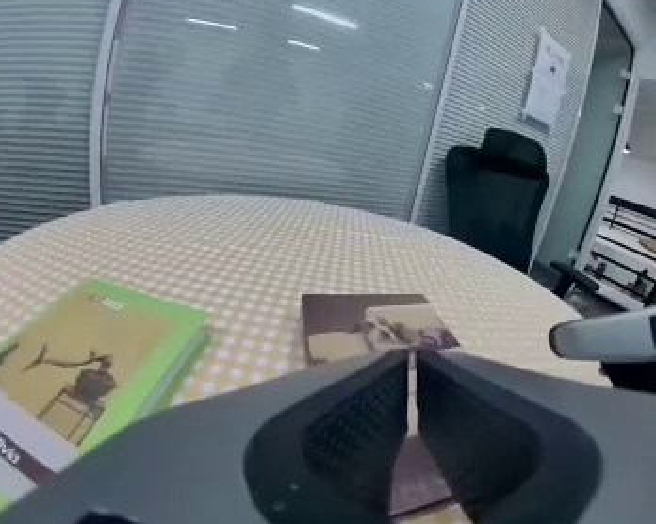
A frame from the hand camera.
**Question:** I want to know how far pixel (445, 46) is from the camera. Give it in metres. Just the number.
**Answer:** 0.795

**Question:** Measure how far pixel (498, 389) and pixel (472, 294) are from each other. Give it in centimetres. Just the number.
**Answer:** 42.5

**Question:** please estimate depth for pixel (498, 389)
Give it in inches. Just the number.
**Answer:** 2.7

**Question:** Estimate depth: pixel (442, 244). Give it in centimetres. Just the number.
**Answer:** 65.4

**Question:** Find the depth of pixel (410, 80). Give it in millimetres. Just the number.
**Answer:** 836

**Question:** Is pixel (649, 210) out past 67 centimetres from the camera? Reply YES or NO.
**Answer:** YES

